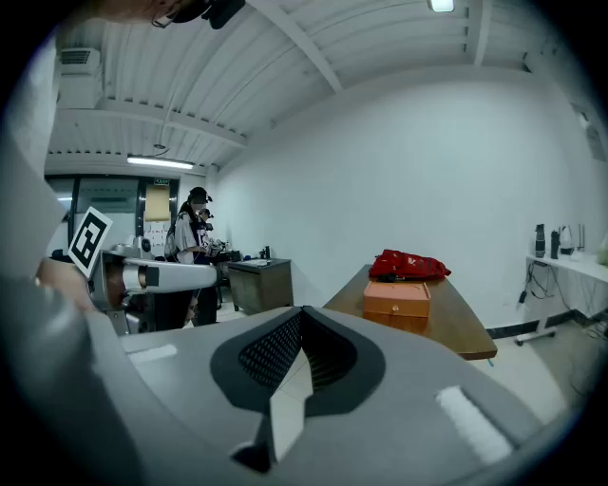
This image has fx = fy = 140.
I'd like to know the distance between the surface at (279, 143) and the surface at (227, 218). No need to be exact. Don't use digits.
One hundred eighty-two centimetres.
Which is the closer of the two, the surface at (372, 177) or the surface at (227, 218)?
The surface at (372, 177).
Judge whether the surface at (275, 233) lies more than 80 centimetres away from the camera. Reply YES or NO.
YES.
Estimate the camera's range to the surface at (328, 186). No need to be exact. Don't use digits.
One hundred forty-three centimetres.
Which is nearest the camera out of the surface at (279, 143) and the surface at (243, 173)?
The surface at (279, 143).
